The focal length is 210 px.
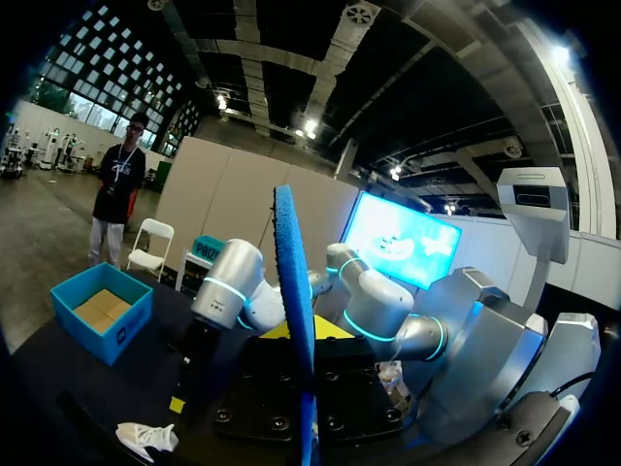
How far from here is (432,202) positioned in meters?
6.389

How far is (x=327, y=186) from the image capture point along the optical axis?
85.68 inches

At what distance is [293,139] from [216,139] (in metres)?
2.883

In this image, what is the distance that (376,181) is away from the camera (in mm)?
6854

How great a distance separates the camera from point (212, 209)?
223.7 centimetres

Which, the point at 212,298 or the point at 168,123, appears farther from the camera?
the point at 168,123

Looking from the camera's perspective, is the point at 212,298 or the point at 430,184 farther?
the point at 430,184

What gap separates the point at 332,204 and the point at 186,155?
1949 mm

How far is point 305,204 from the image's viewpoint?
220.7cm

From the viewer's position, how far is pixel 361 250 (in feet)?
6.288

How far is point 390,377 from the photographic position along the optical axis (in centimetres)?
171.1

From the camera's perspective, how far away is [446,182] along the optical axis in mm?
5196

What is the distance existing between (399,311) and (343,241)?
181.0 cm

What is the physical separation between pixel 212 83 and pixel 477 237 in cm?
785.3

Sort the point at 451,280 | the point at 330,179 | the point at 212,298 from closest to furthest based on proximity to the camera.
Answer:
the point at 212,298 → the point at 451,280 → the point at 330,179

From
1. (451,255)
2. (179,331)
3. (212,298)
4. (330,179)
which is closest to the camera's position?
(212,298)

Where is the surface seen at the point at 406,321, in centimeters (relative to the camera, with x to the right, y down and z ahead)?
(21.5, 18.6, 39.1)

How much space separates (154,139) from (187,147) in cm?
493.6

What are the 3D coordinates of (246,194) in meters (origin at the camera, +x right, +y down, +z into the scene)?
(-0.709, -0.494, 2.242)

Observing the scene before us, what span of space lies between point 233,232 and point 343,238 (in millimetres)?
1246

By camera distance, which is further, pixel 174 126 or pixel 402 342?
pixel 174 126

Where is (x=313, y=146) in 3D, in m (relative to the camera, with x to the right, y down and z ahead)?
(0.174, -3.173, 6.609)

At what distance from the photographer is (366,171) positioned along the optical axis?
6769 millimetres
